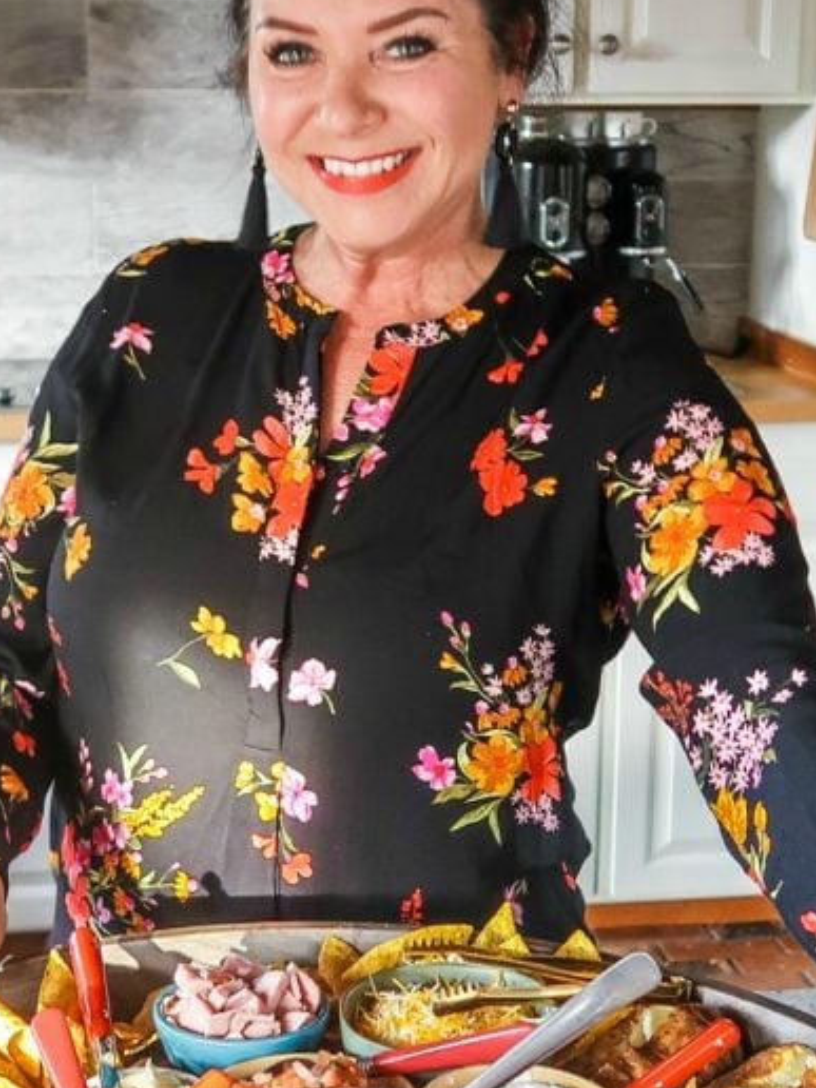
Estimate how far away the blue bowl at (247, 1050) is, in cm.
105.8
